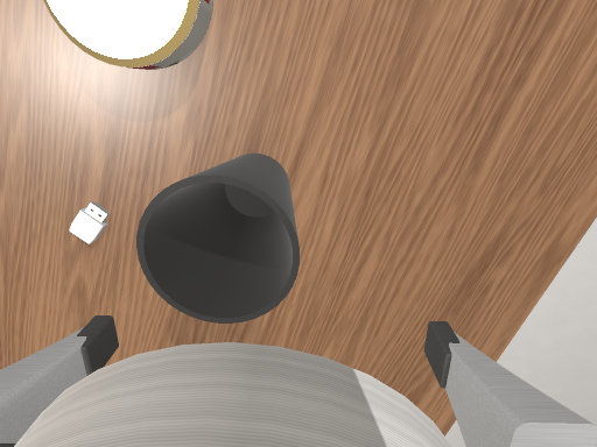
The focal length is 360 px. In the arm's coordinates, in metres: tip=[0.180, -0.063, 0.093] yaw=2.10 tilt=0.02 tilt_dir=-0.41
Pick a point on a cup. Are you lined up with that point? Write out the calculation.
Cup: at (223, 241)
Spot straight below the gripper: (286, 236)
Gap right in the image ≈ -0.039 m
Gap up in the image ≈ -0.014 m
Image right, in the arm's axes = (cos(yaw), sin(yaw)) = (cos(2.10), sin(2.10)) = (-0.505, 0.863)
Image up, in the arm's axes = (-sin(yaw), cos(yaw)) = (-0.863, -0.505)
Move = gap right * image right + gap up * image up = -0.039 * (-0.505, 0.863) + (-0.014) * (-0.863, -0.505) = (0.032, -0.027) m
Goal = tip + move = (0.180, -0.063) + (0.032, -0.027) = (0.212, -0.090) m
Distance to move = sqrt(0.032^2 + (-0.027)^2) = 0.042 m
Lined up (within 0.02 m)? 0.042 >= 0.02, so no
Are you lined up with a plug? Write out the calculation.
Plug: at (90, 222)
Spot straight below the gripper: (286, 236)
Gap right in the image ≈ -0.145 m
Gap up in the image ≈ -0.018 m (measured parallel to the ground, though from here the point appears above the landing spot)
Image right, in the arm's axes = (cos(yaw), sin(yaw)) = (cos(2.10), sin(2.10)) = (-0.505, 0.863)
Image up, in the arm's axes = (-sin(yaw), cos(yaw)) = (-0.863, -0.505)
Move = gap right * image right + gap up * image up = -0.145 * (-0.505, 0.863) + (-0.018) * (-0.863, -0.505) = (0.089, -0.116) m
Goal = tip + move = (0.180, -0.063) + (0.089, -0.116) = (0.269, -0.179) m
Distance to move = sqrt(0.089^2 + (-0.116)^2) = 0.146 m
Lined up (within 0.02 m)? 0.146 >= 0.02, so no
